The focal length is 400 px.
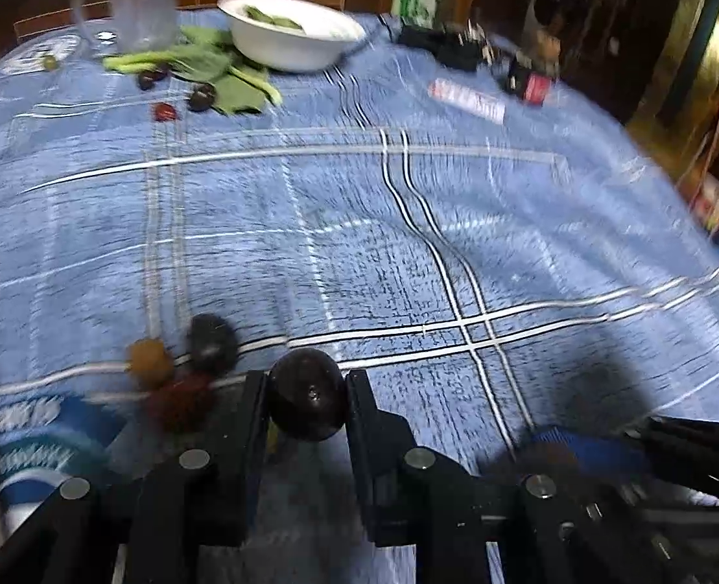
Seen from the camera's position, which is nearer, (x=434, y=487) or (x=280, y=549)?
(x=434, y=487)

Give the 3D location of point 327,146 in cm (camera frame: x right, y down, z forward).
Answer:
(-2.2, -10.5, 27.5)

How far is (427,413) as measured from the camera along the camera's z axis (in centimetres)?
17.3

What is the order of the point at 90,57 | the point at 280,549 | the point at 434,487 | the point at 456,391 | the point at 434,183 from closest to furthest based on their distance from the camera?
the point at 434,487, the point at 280,549, the point at 456,391, the point at 434,183, the point at 90,57

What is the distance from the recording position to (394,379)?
0.181 metres

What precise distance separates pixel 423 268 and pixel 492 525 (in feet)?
0.541

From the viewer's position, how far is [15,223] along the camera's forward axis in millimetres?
184

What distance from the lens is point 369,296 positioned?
0.205 m

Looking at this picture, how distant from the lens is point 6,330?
148 mm

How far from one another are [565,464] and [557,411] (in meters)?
0.054

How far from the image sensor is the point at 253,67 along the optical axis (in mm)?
347

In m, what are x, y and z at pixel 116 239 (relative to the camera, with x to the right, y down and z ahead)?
(-0.137, -0.029, 0.194)

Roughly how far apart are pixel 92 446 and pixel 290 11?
456mm

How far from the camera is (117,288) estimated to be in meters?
0.176

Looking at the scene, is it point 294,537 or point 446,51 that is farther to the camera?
point 446,51

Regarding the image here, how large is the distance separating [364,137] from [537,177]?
0.487ft

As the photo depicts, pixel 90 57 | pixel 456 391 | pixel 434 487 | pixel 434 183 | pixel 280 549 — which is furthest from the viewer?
pixel 90 57

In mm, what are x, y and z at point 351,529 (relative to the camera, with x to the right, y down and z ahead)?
(0, 93, 137)

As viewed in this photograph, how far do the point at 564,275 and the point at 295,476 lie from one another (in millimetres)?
207

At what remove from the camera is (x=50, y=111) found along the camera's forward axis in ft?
0.866

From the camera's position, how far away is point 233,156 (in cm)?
24.9

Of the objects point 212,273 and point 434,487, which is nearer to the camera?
point 434,487

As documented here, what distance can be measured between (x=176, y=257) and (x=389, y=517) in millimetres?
174
